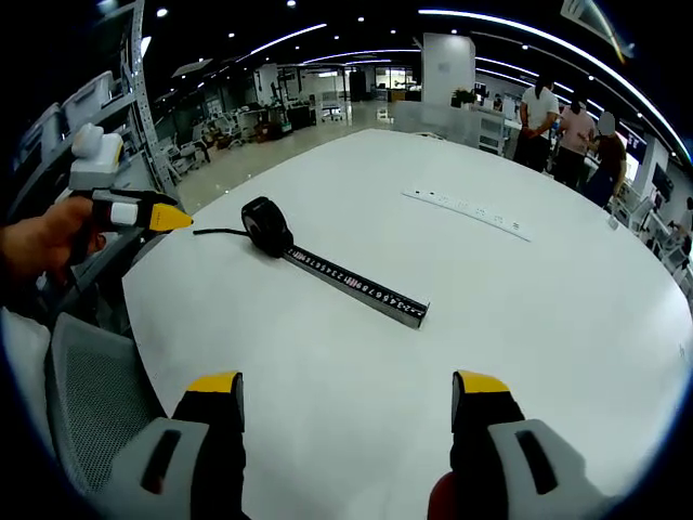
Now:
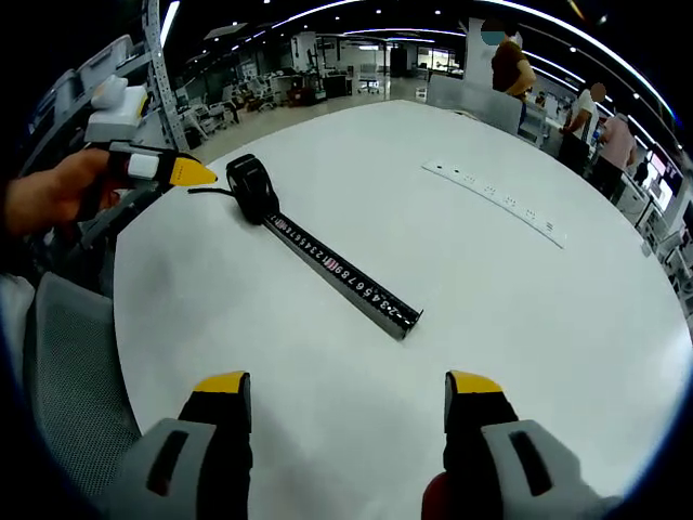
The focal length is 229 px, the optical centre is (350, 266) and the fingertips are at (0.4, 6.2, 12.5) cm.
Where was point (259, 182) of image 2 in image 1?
[276, 221]
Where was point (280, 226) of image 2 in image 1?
[299, 258]
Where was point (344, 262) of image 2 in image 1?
[362, 279]
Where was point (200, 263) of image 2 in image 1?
[224, 296]
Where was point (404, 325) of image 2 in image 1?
[418, 316]
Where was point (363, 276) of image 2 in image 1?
[379, 287]
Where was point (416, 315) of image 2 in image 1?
[425, 308]
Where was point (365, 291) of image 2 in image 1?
[383, 298]
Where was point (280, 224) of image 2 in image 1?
[299, 256]
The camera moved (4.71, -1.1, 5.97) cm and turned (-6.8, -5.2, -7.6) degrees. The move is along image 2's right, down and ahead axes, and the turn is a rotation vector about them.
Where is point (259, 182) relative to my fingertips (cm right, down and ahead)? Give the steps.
In image 1: (276, 221)
Lens distortion: too large to triangulate
Depth ~ 26.3 cm
Right of the camera ~ -11.7 cm
Down from the camera ~ -10.8 cm
From the fingertips = (right, down, depth) - fingertips = (-11.7, -10.8, 26.3) - (0.4, 6.2, 12.5) = (-12.1, -17.0, 13.8) cm
Would the fingertips close on that exact spot? no
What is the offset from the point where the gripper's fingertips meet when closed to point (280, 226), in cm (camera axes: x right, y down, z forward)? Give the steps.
In image 1: (299, 258)
Lens distortion: small
Corrected for the turn = (299, 258) rotated by (6.8, 5.2, 7.6) degrees = (323, 226)
Shift in x = 323 - 280 = 43 px
Pixels from centre = 323 - 350 = -27 px
Depth = (focal length * move right - pixels from centre * move ahead) / shift = (229 * 4.71 - (-27) * 5.97) / 43 = (1078.59 - (-161.19)) / 43 = 1239.78 / 43 = 28.8 cm
Right of the camera ~ -9.1 cm
Down from the camera ~ -5.2 cm
From the fingertips = (right, down, depth) - fingertips = (-9.1, -5.2, 28.8) - (0.4, 6.2, 12.5) = (-9.5, -11.4, 16.3) cm
Would the fingertips close on that exact spot? no
